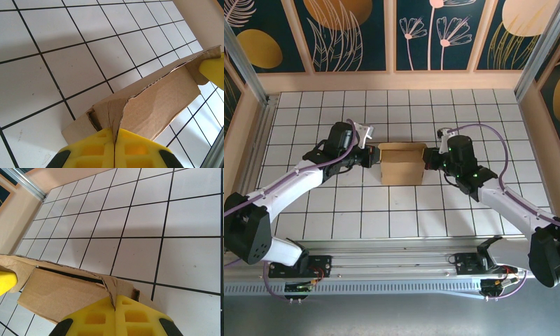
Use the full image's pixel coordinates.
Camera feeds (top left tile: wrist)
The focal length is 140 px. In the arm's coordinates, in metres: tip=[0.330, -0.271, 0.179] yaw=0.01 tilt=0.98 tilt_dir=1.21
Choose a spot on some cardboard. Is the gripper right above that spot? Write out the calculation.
Cardboard: pixel (157, 105)
Spot straight below the gripper: (66, 141)
Offset right in the image: about 0.065 m
Offset up in the image: about 0.034 m
Image right, in the arm's axes = (cos(yaw), sin(yaw)) = (cos(0.01), sin(0.01)) = (1.000, 0.010)
Image up, in the arm's axes = (-sin(yaw), cos(yaw)) = (-0.010, 1.000)
Move = offset right * image right + offset up * image up = 0.065 * (1.000, 0.010) + 0.034 * (-0.010, 1.000) = (0.065, 0.035) m
New position = tip + move = (0.330, -0.271) + (0.065, 0.035) = (0.395, -0.236) m
Distance to move = sqrt(0.065^2 + 0.035^2) = 0.074 m
Lined up (within 0.02 m)? 0.074 >= 0.02, so no
